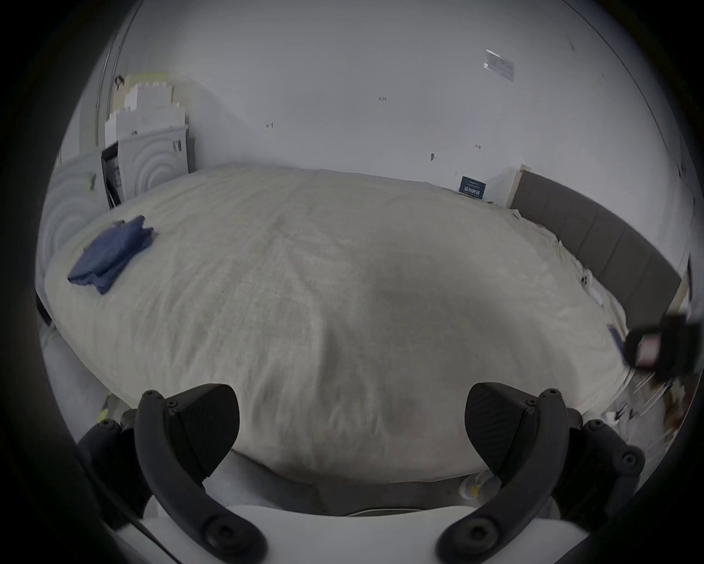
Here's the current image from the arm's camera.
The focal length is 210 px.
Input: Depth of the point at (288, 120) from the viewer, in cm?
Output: Roughly 91.8 cm
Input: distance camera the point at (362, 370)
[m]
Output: Roughly 0.187 m
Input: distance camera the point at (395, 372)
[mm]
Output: Roughly 190 mm
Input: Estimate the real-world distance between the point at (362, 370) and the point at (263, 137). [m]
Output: Roughly 1.353 m
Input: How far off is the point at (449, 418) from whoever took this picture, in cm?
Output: Roughly 15.4 cm
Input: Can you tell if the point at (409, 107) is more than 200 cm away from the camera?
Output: Nope
